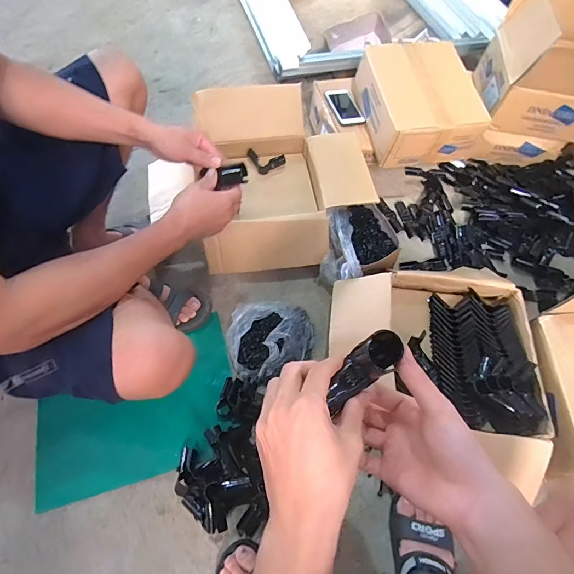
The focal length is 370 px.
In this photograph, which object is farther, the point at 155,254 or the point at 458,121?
the point at 458,121

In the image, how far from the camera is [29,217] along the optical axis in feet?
2.103

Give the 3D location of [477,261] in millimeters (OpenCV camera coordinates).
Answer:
(501, -67, 968)

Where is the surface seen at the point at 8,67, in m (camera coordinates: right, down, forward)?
(-0.436, -0.344, 0.578)

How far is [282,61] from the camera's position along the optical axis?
117.5 centimetres

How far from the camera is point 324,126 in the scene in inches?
43.61

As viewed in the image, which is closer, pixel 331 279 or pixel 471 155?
pixel 331 279

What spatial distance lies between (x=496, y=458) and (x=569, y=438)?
0.527 ft

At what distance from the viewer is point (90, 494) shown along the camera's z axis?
709 millimetres

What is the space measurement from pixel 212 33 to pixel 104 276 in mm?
1398

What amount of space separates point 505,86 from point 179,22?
1266 millimetres

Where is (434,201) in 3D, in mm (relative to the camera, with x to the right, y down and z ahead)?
(431, -251, 1078)

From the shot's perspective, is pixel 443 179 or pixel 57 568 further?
pixel 443 179

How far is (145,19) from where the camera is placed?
1496 mm

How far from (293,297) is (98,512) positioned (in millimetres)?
592

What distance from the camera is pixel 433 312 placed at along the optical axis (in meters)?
0.810

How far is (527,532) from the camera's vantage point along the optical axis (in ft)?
0.936

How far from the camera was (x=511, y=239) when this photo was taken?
97.9cm

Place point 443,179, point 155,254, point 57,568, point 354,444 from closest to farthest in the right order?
point 354,444
point 155,254
point 57,568
point 443,179

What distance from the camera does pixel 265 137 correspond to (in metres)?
1.017

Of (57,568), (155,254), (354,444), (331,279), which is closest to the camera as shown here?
(354,444)

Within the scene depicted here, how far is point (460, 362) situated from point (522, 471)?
205 mm

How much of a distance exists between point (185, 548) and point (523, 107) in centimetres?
130.5
